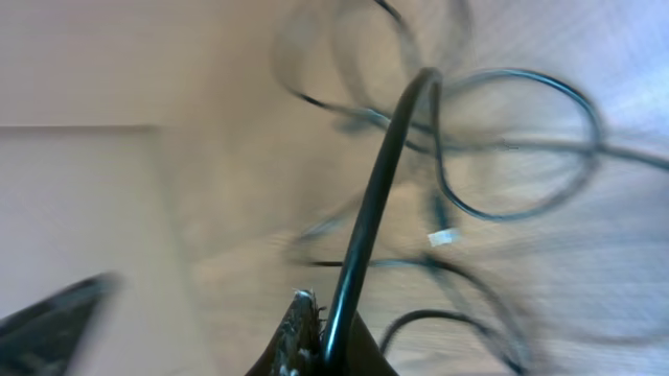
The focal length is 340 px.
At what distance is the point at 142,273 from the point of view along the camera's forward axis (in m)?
0.83

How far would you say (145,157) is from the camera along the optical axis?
36.42 inches

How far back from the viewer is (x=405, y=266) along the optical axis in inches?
12.86

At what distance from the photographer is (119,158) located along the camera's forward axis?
0.88 meters

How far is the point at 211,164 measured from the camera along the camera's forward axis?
2.076ft

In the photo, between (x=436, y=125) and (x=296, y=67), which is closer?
(x=436, y=125)

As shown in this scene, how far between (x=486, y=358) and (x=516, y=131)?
187mm

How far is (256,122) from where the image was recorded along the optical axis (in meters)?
0.48

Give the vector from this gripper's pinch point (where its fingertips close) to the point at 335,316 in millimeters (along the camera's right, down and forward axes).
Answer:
(1, -7, -24)

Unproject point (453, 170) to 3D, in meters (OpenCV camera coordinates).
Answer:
(0.098, -0.012, 0.272)

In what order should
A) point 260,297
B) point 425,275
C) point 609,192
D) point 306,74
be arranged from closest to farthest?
point 609,192 → point 425,275 → point 306,74 → point 260,297

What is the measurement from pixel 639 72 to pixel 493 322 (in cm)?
19.4

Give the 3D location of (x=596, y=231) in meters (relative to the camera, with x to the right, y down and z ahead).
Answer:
(0.163, 0.028, 0.207)

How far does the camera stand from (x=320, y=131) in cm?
38.5

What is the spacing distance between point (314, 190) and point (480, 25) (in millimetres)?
247

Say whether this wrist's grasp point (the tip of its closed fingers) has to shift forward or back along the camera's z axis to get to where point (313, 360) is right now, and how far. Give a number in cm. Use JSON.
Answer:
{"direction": "back", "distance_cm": 3.3}

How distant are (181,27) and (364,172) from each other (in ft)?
1.48

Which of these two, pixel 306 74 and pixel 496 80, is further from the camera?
pixel 306 74

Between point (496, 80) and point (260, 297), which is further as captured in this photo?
point (260, 297)

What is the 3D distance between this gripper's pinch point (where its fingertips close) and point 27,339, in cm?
17.9

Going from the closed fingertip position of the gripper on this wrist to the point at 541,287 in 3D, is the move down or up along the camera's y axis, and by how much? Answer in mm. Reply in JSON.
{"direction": "down", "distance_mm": 37}

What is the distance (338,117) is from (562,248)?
23.0cm

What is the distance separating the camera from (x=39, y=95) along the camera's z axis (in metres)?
0.63

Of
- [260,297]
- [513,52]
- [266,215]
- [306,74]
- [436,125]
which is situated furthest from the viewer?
[260,297]

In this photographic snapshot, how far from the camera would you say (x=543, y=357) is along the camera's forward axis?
0.801 ft

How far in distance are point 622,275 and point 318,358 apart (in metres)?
0.23

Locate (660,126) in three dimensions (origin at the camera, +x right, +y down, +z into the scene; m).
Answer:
(0.174, -0.031, 0.179)
